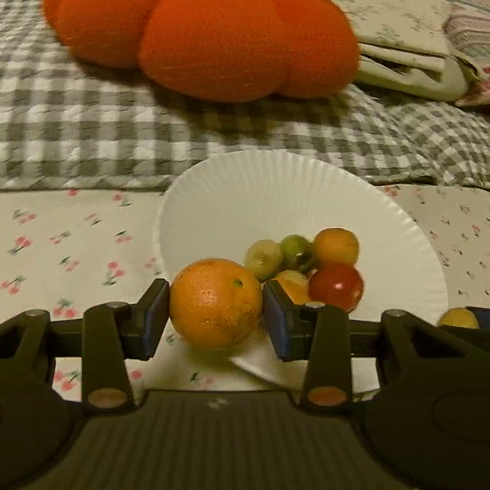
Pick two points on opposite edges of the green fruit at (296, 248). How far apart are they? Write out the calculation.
Physical span ≈ 2.7 cm
Edges: (293, 234), (302, 272)
Span in pixels = √((302 - 293)² + (272 - 234)²) = 39 px
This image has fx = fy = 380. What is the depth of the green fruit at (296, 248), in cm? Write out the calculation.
Depth = focal length × physical span / span in pixels = 380 × 2.7 / 39 = 26.3 cm
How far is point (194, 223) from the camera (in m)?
0.246
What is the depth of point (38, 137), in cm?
27.2
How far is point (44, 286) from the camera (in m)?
0.219
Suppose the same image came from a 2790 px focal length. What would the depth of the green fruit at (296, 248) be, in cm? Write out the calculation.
Depth = focal length × physical span / span in pixels = 2790 × 2.7 / 39 = 193.2 cm
